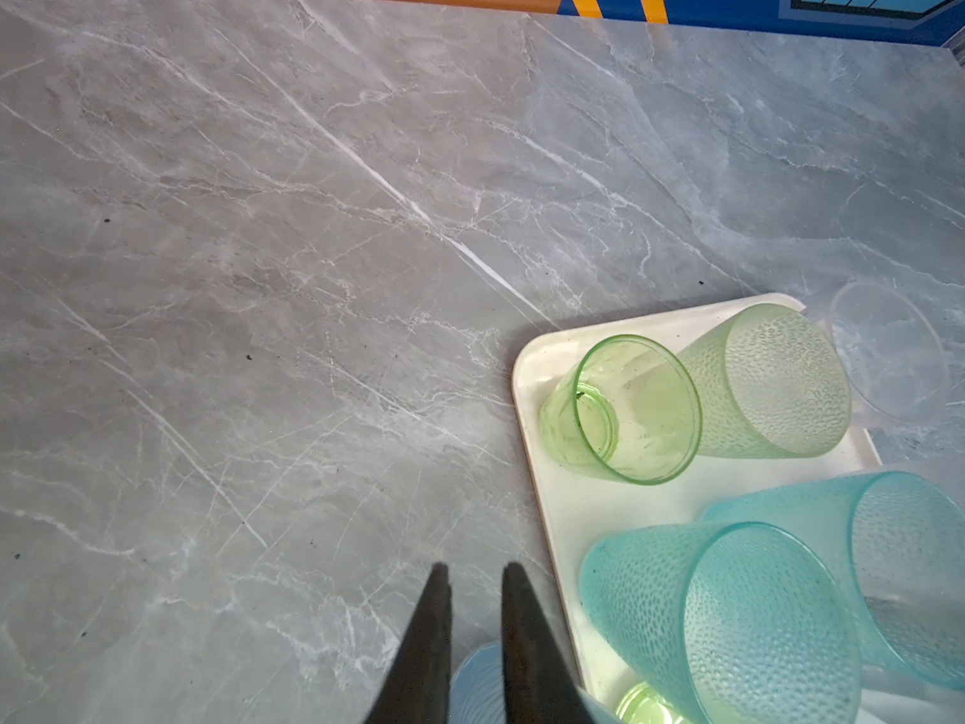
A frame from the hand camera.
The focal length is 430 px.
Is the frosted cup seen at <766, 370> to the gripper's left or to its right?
Right
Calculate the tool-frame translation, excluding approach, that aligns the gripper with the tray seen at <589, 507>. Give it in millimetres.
75 millimetres right / 127 millimetres down
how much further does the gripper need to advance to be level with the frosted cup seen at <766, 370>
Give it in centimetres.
12.9 centimetres
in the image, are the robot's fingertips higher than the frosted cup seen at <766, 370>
No
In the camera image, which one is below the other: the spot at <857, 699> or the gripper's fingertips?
The spot at <857, 699>
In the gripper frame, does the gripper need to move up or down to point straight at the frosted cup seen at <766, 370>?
Down
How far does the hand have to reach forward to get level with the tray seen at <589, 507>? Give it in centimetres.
14.4 centimetres
